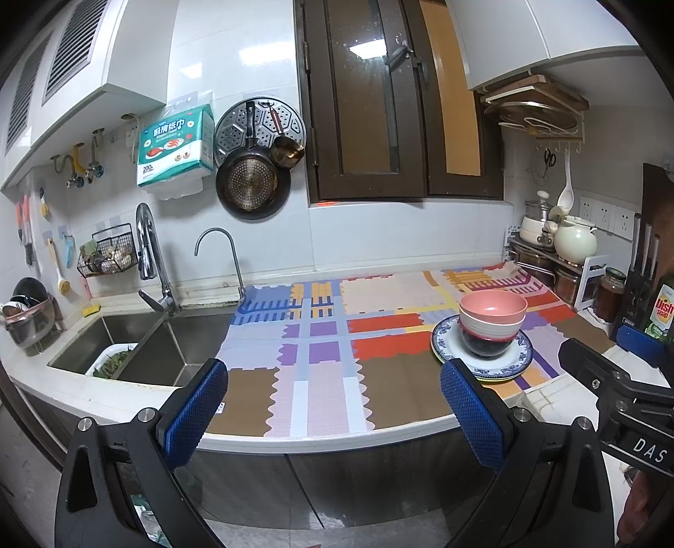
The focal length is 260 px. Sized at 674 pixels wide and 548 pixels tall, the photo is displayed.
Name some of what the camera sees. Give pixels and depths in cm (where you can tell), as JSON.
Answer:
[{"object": "plates", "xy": [520, 352], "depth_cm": 39.3}, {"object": "sink", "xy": [139, 342]}, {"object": "faucet", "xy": [152, 261], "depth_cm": 50.1}]

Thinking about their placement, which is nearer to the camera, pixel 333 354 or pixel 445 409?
pixel 445 409

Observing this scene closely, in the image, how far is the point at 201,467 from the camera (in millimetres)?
357

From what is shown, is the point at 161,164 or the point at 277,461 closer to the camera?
the point at 277,461

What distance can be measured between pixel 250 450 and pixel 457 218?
858 millimetres

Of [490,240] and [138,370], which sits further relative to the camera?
[490,240]

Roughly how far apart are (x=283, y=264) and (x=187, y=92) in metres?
0.676

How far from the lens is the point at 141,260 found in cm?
48.0

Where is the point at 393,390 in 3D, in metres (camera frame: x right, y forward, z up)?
(0.097, 0.396, -0.170)

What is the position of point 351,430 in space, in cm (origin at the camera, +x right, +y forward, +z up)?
(2.5, 33.0, -20.6)

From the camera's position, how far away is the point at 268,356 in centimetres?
50.4

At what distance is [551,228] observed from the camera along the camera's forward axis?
511 mm

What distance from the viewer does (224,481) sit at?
14.96 inches

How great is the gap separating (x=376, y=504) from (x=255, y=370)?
1.558 ft

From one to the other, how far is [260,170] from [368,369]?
0.575 metres

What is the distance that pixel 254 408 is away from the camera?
377 mm

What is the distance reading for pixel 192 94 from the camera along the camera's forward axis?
552 millimetres

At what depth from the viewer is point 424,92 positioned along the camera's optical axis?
2.171 ft
